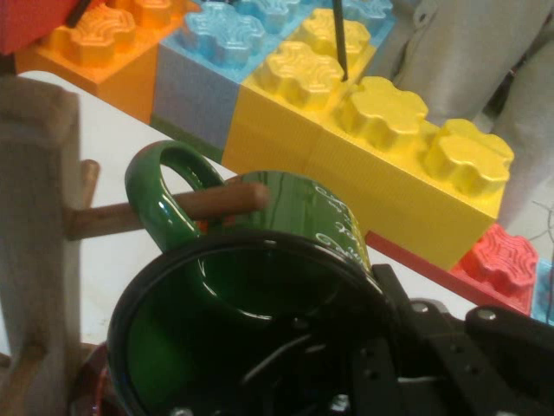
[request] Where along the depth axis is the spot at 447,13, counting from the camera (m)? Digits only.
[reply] 0.967
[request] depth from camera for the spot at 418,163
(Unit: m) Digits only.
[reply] 0.937
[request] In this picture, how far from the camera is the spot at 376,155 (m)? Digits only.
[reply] 0.917
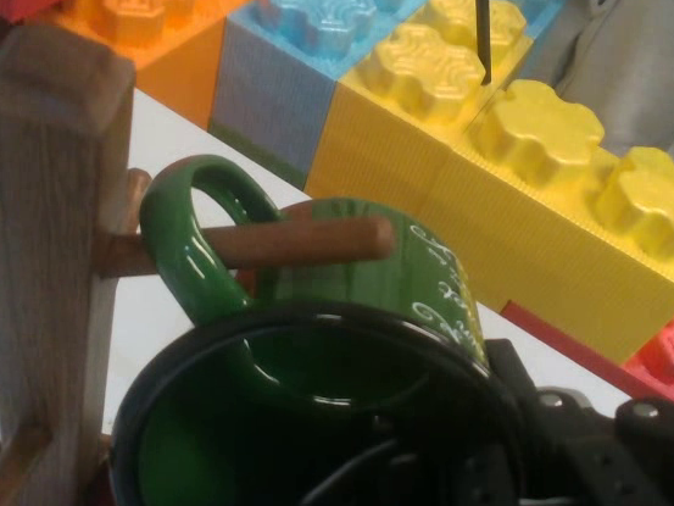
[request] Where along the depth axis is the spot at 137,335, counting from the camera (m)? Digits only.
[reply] 0.468
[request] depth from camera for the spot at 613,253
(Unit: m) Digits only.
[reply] 0.886
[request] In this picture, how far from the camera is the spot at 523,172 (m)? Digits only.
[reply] 0.913
